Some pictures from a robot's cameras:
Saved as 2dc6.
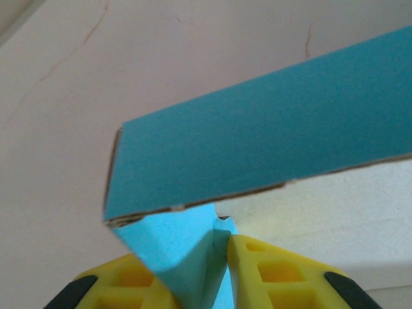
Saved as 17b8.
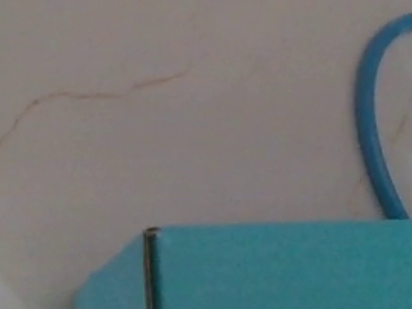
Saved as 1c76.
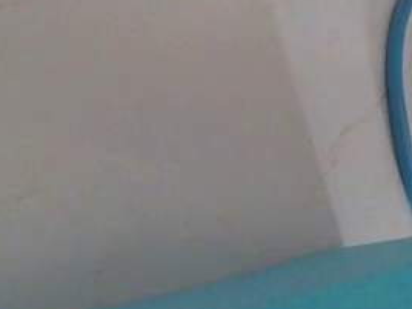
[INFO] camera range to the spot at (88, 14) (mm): 249
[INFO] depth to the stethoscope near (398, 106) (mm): 347
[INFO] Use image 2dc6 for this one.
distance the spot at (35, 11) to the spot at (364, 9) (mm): 283
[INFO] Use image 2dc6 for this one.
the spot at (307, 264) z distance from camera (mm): 68
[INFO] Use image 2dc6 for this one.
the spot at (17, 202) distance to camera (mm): 182
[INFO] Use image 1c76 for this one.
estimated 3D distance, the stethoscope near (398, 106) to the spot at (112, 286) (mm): 200
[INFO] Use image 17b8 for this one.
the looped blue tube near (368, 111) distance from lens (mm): 308
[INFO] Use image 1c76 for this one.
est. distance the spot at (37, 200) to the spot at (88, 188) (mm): 21
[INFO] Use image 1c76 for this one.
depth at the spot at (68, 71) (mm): 239
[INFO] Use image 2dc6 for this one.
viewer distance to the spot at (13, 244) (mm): 174
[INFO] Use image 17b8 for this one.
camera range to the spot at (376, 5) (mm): 335
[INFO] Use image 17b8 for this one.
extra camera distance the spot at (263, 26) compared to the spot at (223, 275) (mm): 189
